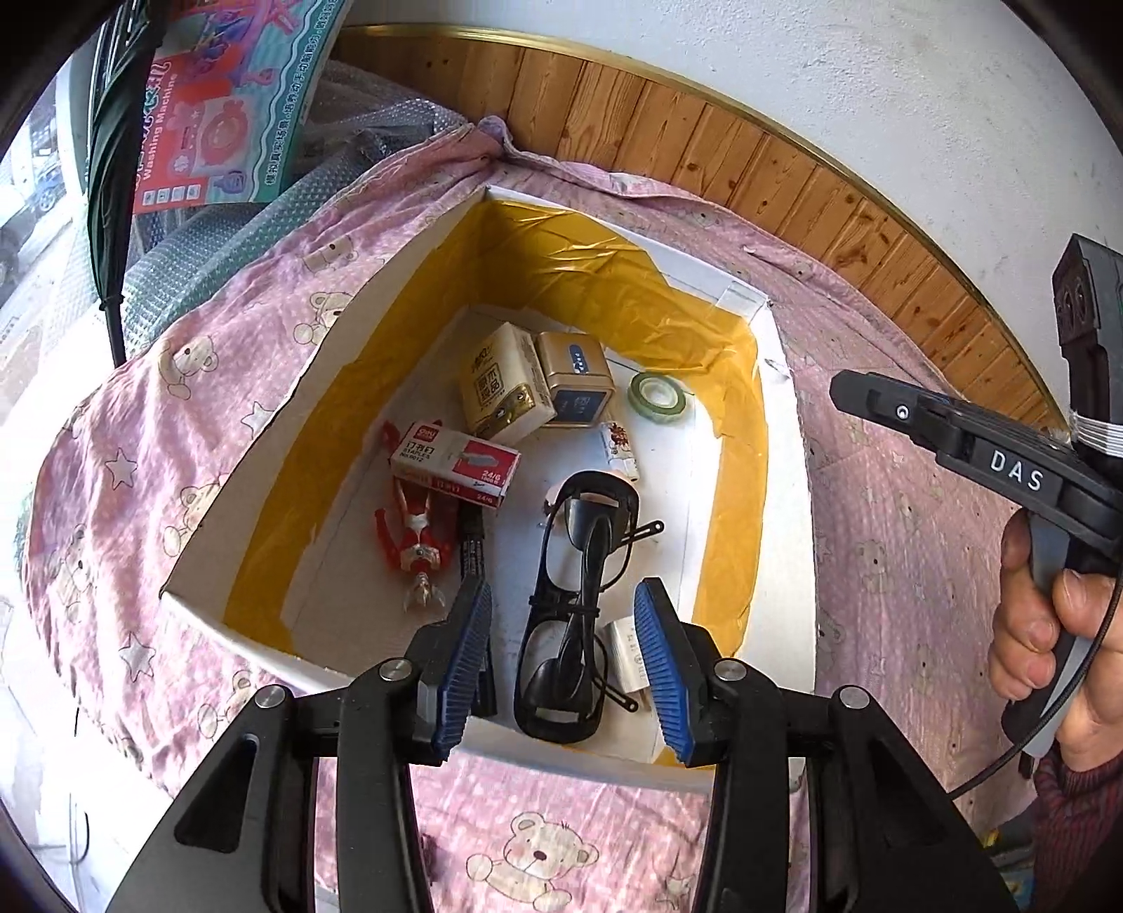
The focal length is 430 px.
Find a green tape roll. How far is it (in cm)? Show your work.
Position in the image: (658, 395)
Endpoints: (627, 387), (687, 407)
Apparent size = sqrt((687 - 627)^2 + (407 - 387)^2) = 63 px
True size: about 5.3 cm
Depth = focal length * true size / apparent size = 430 * 5.3 / 63 = 36.2 cm
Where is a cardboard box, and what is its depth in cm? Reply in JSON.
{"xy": [783, 492], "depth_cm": 19.2}
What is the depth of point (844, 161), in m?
0.41
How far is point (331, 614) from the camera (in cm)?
20.6
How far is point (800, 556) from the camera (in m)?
0.16
